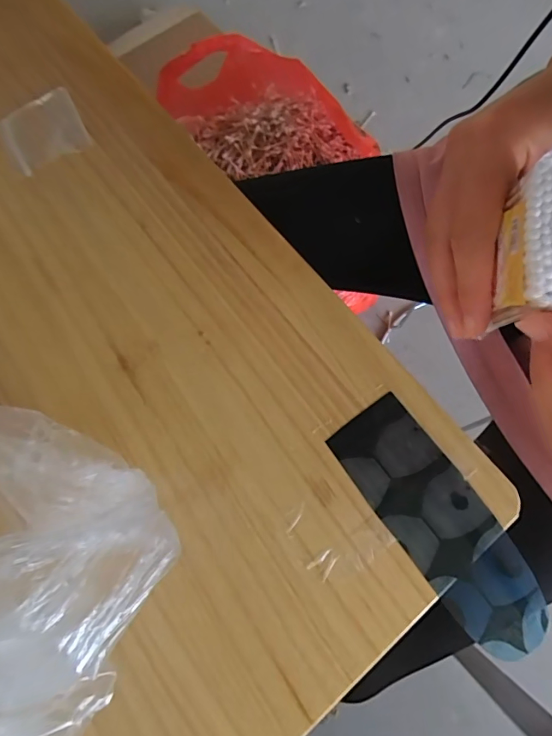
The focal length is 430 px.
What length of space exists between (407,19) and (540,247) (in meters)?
1.402

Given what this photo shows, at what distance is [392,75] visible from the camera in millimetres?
1078

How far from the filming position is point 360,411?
307mm

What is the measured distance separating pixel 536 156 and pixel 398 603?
25.9 cm

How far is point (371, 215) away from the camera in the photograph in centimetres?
40.9

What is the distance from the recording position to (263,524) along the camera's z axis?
0.958ft

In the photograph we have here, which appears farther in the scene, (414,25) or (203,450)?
(414,25)

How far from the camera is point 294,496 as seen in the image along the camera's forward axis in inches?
11.64

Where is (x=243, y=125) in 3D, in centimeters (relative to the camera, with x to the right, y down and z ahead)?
(-5.3, -41.2, 72.0)

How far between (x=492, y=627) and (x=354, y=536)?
0.327ft

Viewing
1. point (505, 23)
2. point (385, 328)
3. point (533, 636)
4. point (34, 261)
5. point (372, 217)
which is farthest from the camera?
point (505, 23)

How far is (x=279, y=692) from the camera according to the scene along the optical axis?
268 millimetres

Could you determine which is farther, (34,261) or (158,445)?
(34,261)

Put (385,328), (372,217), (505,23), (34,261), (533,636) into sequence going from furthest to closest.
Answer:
(505,23)
(385,328)
(372,217)
(34,261)
(533,636)

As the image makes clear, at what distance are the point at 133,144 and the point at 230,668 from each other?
40.7 centimetres

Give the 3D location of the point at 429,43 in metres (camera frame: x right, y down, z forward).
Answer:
(0.425, -0.893, 1.120)

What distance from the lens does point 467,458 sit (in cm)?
29.7

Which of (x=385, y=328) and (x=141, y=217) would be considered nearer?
(x=141, y=217)

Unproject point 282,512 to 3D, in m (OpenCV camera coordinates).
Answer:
(0.005, 0.095, 0.294)

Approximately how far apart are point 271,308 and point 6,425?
19.4cm

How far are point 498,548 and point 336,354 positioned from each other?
16.7 centimetres

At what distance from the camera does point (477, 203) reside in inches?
6.85

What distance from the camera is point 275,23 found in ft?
4.171
